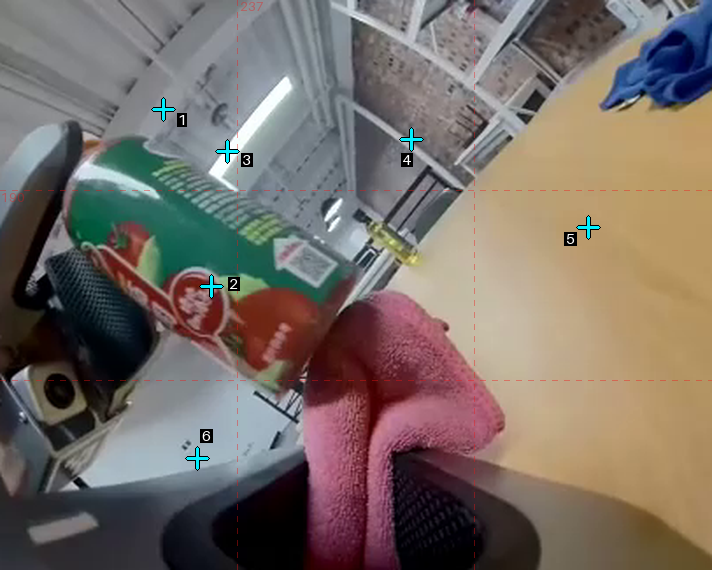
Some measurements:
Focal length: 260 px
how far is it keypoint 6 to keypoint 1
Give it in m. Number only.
4.39
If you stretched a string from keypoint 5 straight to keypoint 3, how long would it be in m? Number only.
2.55
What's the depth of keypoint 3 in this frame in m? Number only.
2.06
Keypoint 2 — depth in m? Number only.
0.08
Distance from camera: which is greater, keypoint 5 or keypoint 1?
keypoint 1
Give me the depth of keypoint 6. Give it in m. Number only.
3.18
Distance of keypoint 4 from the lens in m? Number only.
3.32
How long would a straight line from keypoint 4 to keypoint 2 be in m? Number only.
3.87
